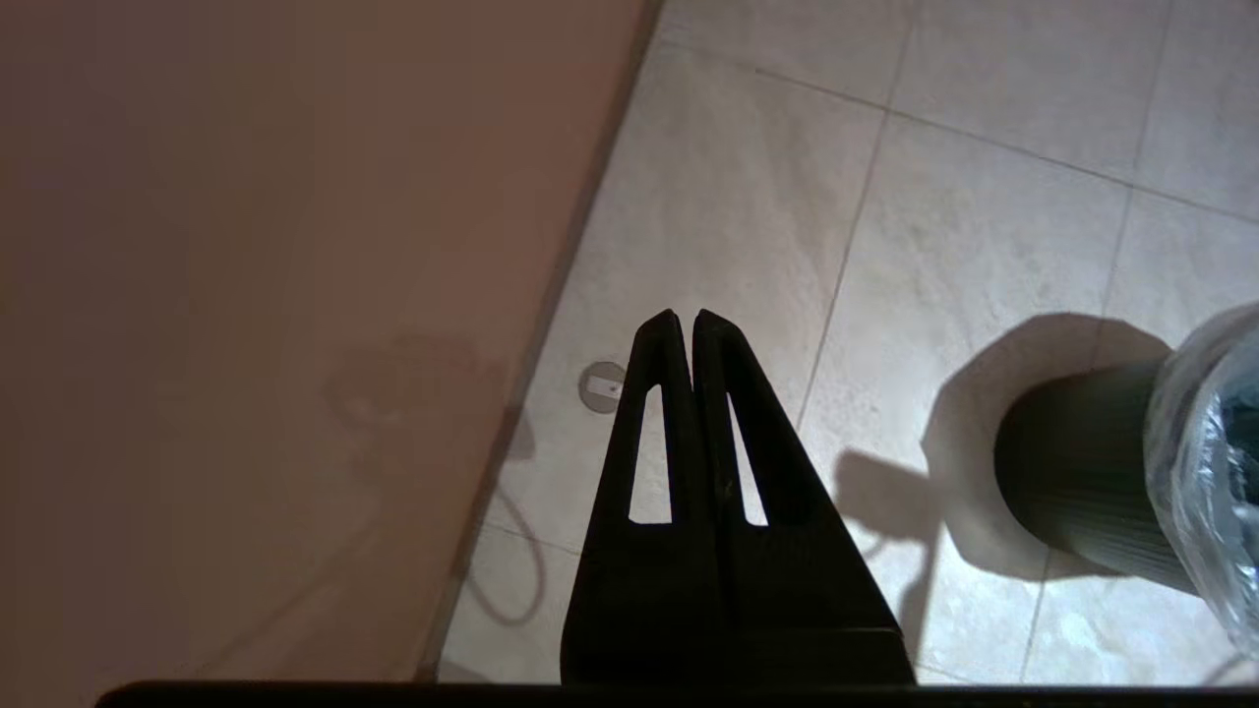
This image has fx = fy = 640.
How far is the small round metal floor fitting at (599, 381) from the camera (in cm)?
72.8
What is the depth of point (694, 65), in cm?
78.7
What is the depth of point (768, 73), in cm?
78.7
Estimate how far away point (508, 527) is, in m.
0.707
